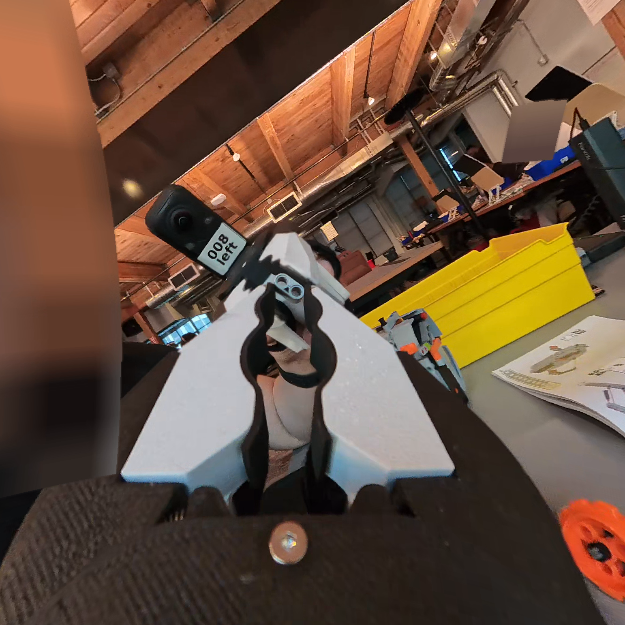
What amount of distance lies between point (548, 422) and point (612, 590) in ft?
0.471

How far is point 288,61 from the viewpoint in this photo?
2.717 meters

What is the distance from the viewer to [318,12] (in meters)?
2.616

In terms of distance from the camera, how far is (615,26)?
2.570 metres

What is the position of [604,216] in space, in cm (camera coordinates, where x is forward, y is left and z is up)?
(266.9, -223.1, 73.2)

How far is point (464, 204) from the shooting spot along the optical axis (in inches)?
119.55

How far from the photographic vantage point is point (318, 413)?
76 millimetres

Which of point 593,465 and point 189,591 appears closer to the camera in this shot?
point 189,591

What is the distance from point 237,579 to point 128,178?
406.1 centimetres

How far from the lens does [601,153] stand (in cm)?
55.3

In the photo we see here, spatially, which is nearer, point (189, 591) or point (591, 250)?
point (189, 591)

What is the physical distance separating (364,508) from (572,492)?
23.1 cm

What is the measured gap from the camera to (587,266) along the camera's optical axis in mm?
533

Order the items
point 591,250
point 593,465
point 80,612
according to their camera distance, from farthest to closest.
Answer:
point 591,250
point 593,465
point 80,612

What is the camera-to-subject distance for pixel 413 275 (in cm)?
190.1

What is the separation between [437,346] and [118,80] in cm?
361.3

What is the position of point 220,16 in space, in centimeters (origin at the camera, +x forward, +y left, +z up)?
(259.7, 75.2, 236.5)

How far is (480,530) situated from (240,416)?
50 millimetres

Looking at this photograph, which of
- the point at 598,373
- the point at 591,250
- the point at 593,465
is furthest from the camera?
the point at 591,250

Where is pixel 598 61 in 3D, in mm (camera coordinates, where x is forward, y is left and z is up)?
(4757, -3878, 3426)

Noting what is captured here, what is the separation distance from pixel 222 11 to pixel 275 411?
3.376 meters

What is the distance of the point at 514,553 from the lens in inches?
2.12

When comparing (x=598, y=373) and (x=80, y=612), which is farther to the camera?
(x=598, y=373)
